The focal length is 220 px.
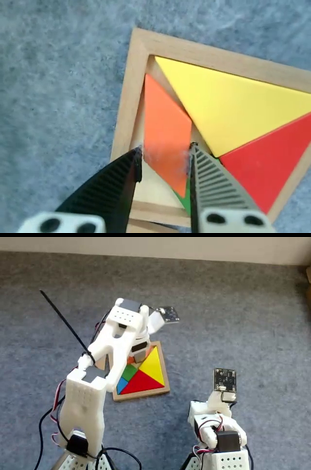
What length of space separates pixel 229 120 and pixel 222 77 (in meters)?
0.025

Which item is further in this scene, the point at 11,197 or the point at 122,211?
the point at 11,197

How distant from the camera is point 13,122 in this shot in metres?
0.131

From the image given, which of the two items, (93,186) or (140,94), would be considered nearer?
(93,186)

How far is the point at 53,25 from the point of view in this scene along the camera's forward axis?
0.355 ft

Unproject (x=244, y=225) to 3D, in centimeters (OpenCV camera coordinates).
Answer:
(2.8, 3.5, 7.0)

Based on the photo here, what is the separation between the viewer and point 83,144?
0.450 feet

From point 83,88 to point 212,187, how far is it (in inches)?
3.29

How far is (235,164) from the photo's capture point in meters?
0.132

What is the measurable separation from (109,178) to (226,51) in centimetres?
8.0

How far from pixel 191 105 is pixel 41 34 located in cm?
8.4

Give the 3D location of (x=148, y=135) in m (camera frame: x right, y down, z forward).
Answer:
(-0.004, 0.011, 0.122)

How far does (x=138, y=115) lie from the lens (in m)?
0.122

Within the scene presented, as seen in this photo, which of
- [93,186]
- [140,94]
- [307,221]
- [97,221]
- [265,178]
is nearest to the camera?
[97,221]

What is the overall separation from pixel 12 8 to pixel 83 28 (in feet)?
0.113

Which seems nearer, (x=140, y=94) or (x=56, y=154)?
(x=140, y=94)

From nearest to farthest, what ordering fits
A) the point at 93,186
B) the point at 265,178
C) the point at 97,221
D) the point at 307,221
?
the point at 97,221, the point at 93,186, the point at 265,178, the point at 307,221

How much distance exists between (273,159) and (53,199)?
149mm

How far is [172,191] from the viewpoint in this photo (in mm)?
150

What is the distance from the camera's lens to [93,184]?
0.093 meters

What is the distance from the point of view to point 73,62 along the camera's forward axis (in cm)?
11.6

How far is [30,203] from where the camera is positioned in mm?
158

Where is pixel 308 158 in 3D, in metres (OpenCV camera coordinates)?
(0.092, 0.025, 0.131)
